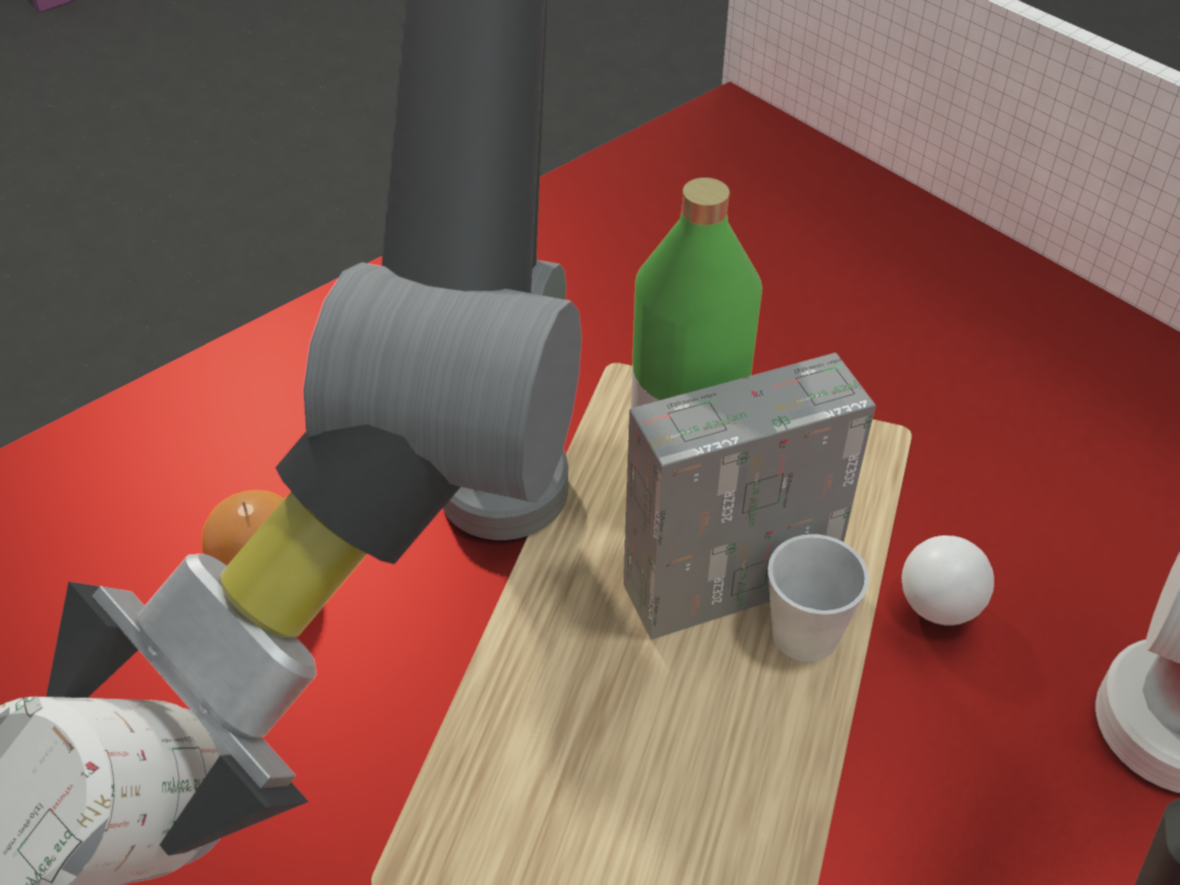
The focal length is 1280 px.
**Question:** Which is more close to camera, the surface at x=666, y=136 or the cup seen at x=814, y=586?
**Answer:** cup seen at x=814, y=586

**Question:** How far is the jar seen at x=96, y=788 from me, looking through this camera, in centimetres? Roughly is fine. Digits only.
**Answer:** 47

**Question:** Please determine how far apart the ball seen at x=948, y=580 and the jar seen at x=96, y=788 are. [centimetres] Roughly is fine. Digits only.
**Answer:** 64

**Question:** Which one's further back, the ball seen at x=948, y=580 or the surface at x=629, y=281?
**Answer:** surface at x=629, y=281

**Question:** Depth of the box seen at x=737, y=487 from the viewer, in centimetres? Roughly is fine. Digits only.
**Answer:** 87

